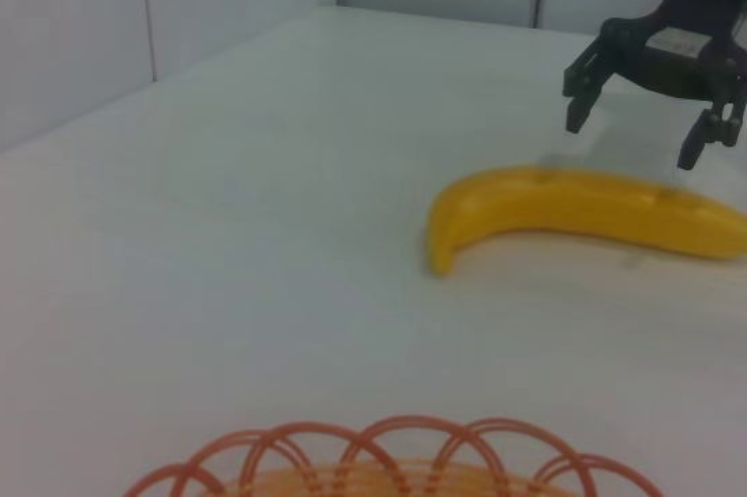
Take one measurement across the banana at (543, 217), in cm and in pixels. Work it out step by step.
Physical span ≈ 16.3 cm
Endpoints: (428, 224), (727, 207)
Span in pixels = √((727 − 428)² + (224 − 207)²) = 299 px
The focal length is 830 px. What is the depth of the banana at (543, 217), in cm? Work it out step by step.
Distance from the camera = focal length × physical span ÷ span in pixels = 830 × 16.3 ÷ 299 = 45.2 cm
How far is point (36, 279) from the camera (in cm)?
44.9
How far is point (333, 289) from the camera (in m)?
0.44
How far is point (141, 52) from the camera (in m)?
0.71
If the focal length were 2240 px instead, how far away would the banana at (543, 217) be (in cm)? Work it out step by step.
Distance from the camera = focal length × physical span ÷ span in pixels = 2240 × 16.3 ÷ 299 = 122.1 cm
